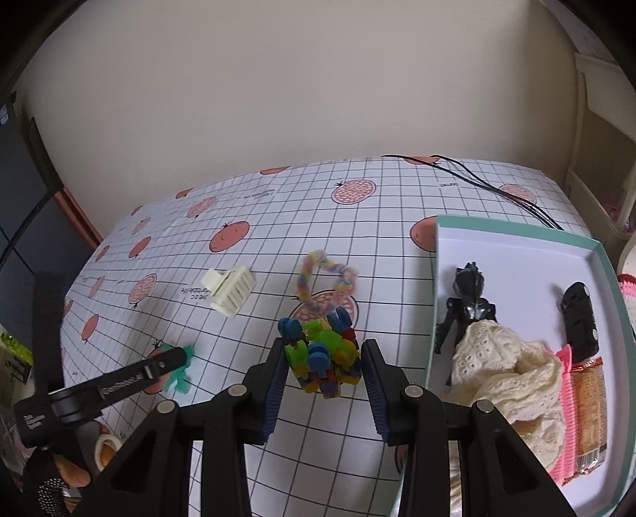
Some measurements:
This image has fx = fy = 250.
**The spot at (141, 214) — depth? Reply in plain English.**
The spot at (141, 214) sits about 60 centimeters away.

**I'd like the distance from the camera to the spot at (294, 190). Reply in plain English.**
39 centimeters or so.

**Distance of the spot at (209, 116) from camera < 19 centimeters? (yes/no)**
No

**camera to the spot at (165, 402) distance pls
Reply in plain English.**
About 7 centimeters from the camera.

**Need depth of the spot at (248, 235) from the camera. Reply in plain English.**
About 34 centimeters from the camera.

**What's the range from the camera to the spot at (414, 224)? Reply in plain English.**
Depth: 27 centimeters.

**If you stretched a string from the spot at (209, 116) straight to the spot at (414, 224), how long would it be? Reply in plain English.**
Best guess: 51 centimeters.

